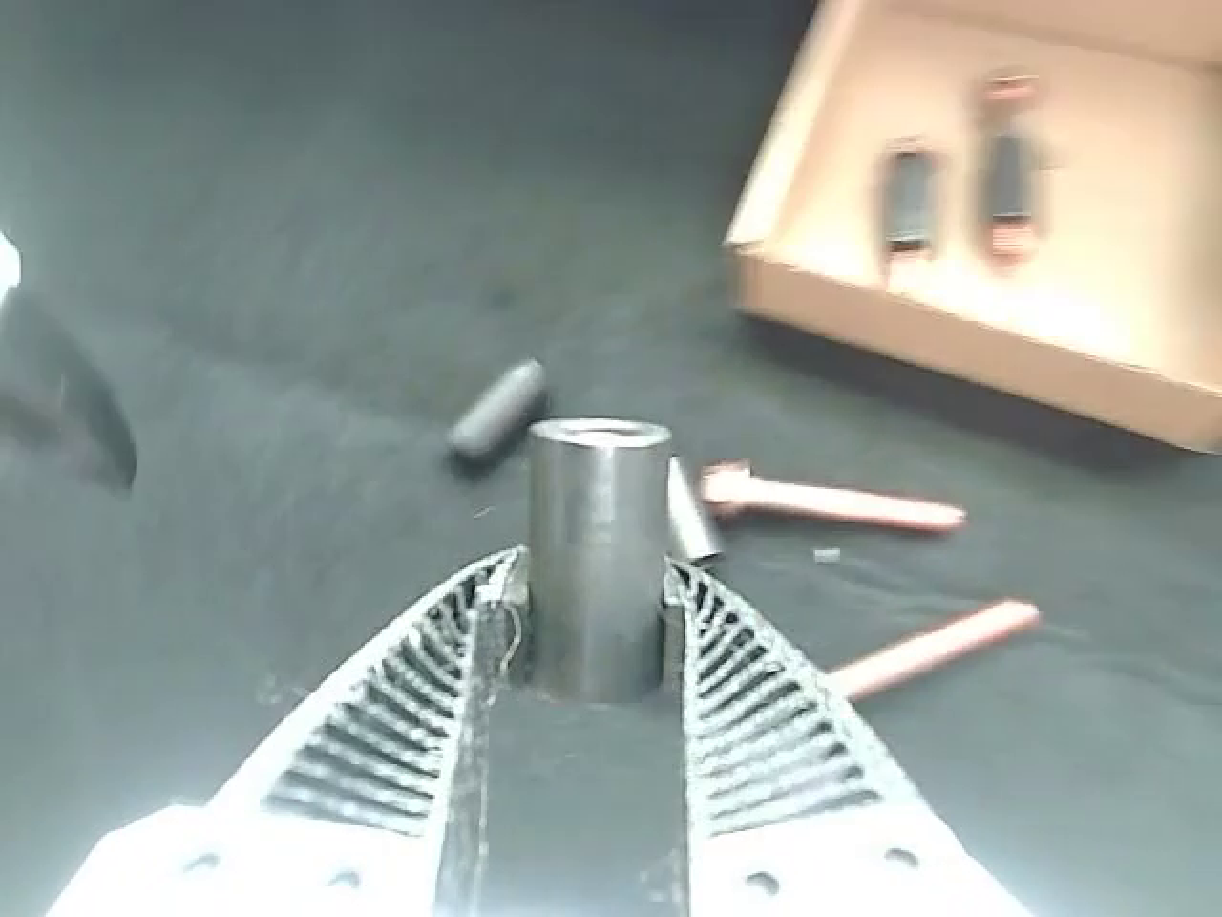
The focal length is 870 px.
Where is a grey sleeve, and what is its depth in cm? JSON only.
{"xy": [598, 512], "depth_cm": 11.5}
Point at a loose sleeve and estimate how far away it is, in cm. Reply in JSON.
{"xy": [497, 411], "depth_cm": 30.7}
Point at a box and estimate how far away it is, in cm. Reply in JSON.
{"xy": [955, 335], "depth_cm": 27.8}
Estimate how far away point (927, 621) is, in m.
0.269
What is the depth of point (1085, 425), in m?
0.284
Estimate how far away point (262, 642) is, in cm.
30.9
